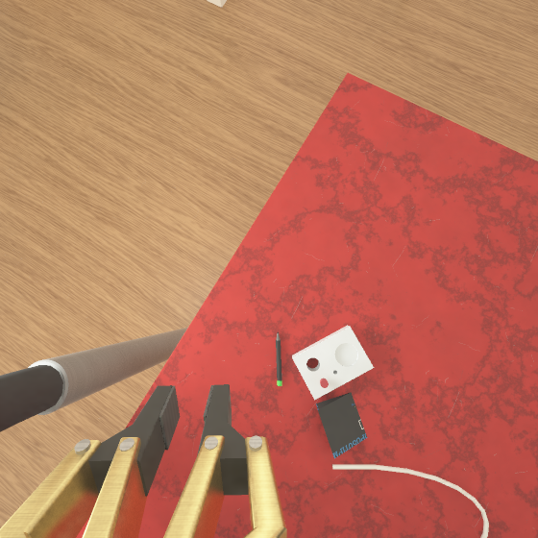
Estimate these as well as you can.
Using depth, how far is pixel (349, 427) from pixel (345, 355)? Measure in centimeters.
11.0

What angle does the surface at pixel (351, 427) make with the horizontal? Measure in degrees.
24

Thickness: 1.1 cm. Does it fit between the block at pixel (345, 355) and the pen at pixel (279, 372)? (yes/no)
yes

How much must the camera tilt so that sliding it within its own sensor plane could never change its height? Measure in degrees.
9

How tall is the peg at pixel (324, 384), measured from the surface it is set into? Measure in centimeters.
1.0

